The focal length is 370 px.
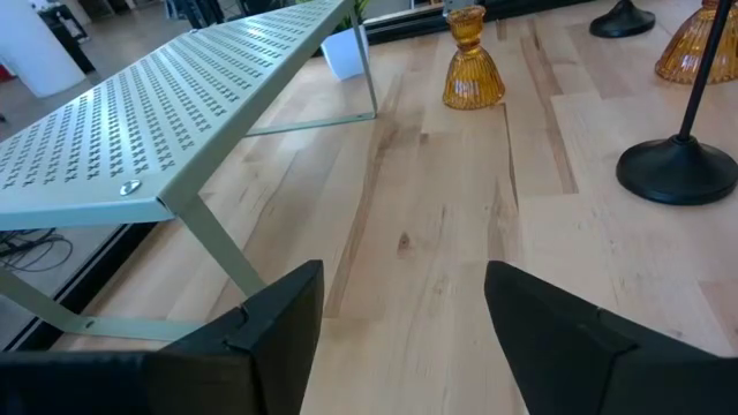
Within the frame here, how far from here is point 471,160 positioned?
13.45 inches

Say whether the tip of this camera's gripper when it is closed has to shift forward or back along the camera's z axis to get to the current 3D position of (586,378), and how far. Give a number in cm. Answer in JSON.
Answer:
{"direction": "back", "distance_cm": 4.5}

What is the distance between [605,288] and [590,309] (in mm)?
172

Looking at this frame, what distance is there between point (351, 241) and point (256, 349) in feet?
0.795

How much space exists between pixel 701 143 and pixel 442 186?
0.637 feet

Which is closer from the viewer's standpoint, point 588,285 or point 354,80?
point 588,285

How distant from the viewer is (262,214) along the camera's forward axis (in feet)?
1.184

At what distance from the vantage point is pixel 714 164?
0.825ft

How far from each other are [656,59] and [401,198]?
319mm

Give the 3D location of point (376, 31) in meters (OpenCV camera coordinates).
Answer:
(0.007, -0.317, 0.658)

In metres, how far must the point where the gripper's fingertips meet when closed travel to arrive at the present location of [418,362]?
0.125

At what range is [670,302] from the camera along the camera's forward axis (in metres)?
0.201

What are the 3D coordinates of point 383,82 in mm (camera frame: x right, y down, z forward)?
(16, -181, 526)

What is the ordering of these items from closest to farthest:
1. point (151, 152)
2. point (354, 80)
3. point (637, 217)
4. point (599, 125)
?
point (151, 152)
point (637, 217)
point (599, 125)
point (354, 80)

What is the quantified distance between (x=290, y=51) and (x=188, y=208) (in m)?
0.150

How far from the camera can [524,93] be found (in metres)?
0.405

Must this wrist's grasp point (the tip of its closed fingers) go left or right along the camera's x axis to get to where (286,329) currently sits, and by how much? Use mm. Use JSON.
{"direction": "left", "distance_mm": 27}

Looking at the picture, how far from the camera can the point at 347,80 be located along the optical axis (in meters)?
0.566

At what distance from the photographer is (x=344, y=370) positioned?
0.221 meters

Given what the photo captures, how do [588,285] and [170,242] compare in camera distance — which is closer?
[588,285]

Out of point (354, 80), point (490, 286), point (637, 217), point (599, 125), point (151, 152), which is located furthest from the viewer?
point (354, 80)

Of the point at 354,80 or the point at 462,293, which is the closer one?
the point at 462,293

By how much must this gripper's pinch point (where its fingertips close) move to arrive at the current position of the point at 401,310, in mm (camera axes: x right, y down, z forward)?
(9, 46, 132)

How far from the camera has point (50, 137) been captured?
25.2 cm

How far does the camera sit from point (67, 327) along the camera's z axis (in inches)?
11.72

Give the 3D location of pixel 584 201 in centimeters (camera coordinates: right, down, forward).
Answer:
(15.5, -0.7, 27.1)

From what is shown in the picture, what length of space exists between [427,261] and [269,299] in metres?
0.199
